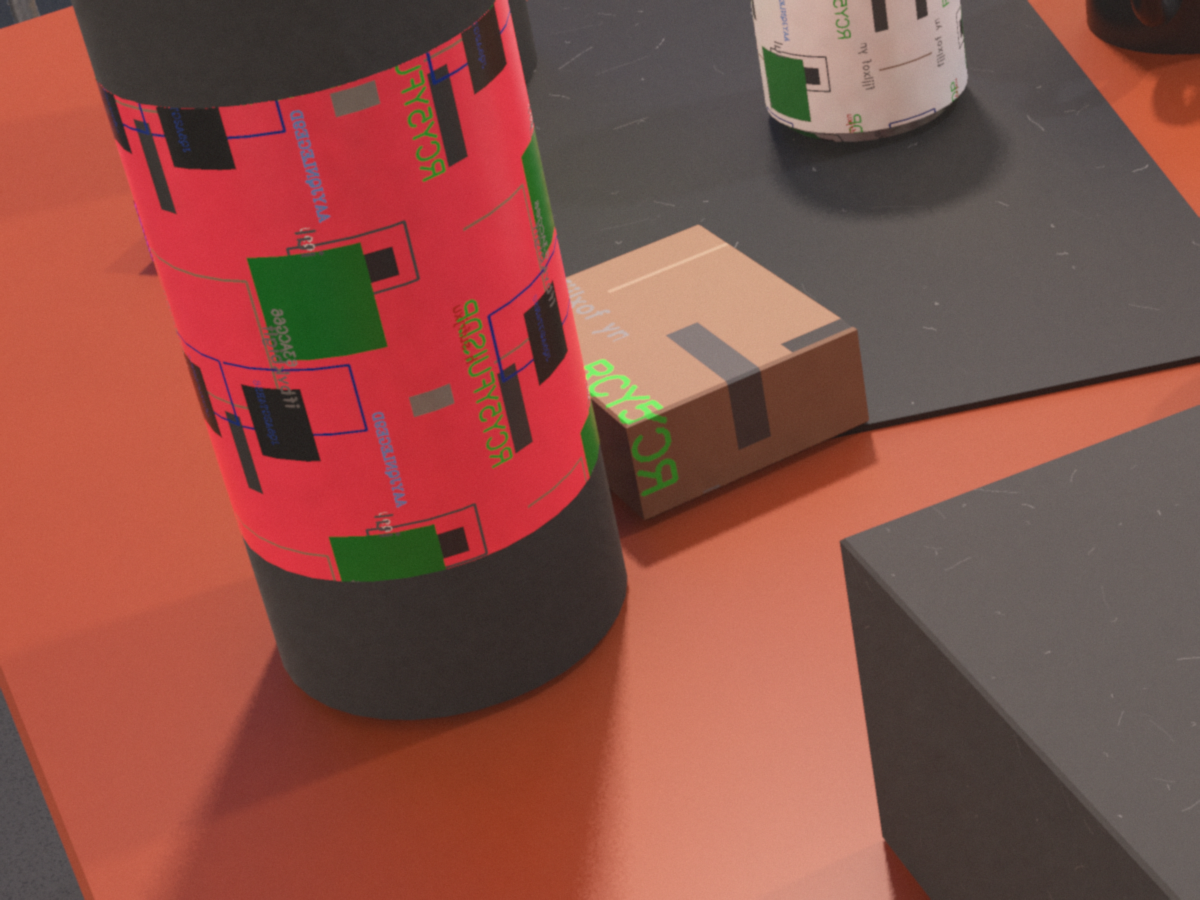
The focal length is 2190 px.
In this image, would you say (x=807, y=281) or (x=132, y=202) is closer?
(x=807, y=281)

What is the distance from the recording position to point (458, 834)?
475 millimetres

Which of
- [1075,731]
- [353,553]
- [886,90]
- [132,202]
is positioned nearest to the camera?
[1075,731]

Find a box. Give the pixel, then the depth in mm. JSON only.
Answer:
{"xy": [707, 368], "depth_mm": 560}

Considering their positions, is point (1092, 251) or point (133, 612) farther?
point (1092, 251)

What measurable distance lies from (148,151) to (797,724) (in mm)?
186

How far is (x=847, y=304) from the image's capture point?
0.636 metres

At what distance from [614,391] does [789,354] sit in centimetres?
4.6

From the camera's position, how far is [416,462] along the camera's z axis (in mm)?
470

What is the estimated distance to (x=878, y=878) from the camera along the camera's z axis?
44.1 cm

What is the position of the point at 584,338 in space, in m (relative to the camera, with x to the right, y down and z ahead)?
(-0.004, -0.030, 0.585)

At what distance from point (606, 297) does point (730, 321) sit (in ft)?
0.135

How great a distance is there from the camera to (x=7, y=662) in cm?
56.1

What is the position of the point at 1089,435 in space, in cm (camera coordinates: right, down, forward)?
(12.5, -0.4, 56.1)

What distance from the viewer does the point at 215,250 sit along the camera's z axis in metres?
0.448

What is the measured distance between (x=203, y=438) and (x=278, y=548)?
155 mm

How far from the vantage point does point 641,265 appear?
615mm

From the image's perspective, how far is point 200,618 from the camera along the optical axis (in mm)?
562
